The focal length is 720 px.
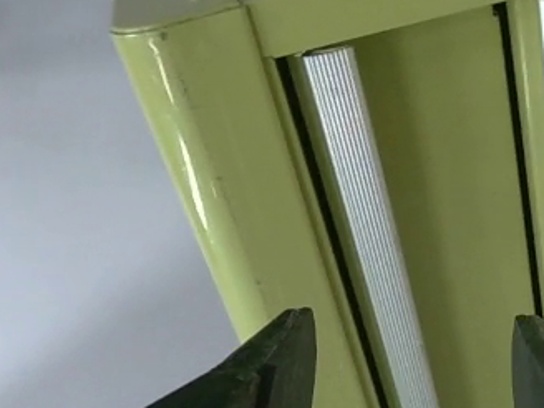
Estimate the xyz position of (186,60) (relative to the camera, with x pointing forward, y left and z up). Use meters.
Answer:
(0.184, 0.020, 0.035)

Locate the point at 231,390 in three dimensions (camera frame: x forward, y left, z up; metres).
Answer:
(0.100, 0.005, -0.026)

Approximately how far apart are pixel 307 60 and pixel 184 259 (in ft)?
1.531

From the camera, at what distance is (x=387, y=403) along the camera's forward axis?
9.95 inches

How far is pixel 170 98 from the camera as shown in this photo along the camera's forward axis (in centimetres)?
18.9

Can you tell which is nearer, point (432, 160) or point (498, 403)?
point (432, 160)

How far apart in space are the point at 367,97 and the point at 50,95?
0.437 meters

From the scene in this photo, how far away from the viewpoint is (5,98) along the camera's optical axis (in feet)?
1.948

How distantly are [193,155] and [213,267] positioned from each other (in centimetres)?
3.8

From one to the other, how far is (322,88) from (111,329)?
52.4 cm

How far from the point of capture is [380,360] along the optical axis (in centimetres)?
23.9

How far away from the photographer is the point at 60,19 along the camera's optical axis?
0.565m

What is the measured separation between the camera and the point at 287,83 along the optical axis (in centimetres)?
19.8

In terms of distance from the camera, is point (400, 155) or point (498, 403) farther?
point (498, 403)

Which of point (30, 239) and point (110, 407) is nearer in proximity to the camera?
point (30, 239)

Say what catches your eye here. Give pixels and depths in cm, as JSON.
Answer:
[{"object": "cabinet", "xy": [440, 174], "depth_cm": 21.2}]

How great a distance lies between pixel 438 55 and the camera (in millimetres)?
194

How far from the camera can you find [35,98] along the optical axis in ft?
1.941
